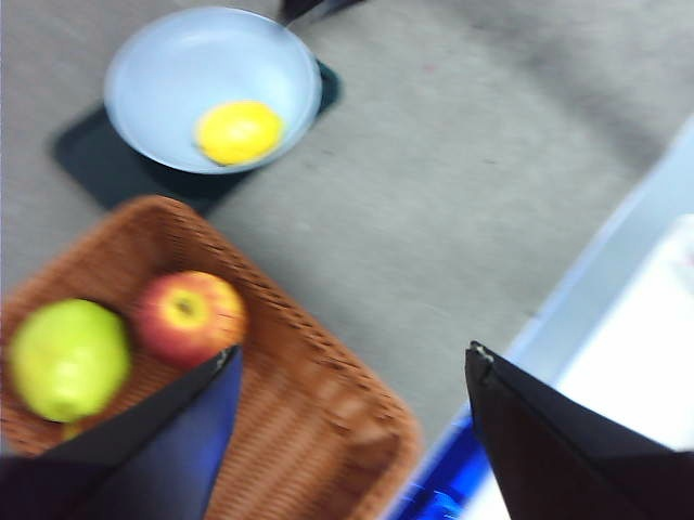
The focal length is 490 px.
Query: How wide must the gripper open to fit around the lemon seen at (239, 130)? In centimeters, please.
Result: 5.6 cm
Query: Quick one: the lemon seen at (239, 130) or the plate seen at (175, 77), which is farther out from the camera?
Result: The plate
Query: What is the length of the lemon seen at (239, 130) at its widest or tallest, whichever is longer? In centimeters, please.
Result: 8.1 cm
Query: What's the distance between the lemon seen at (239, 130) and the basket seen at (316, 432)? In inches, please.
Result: 10.6 in
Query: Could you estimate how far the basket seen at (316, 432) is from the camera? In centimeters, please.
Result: 38.8 cm
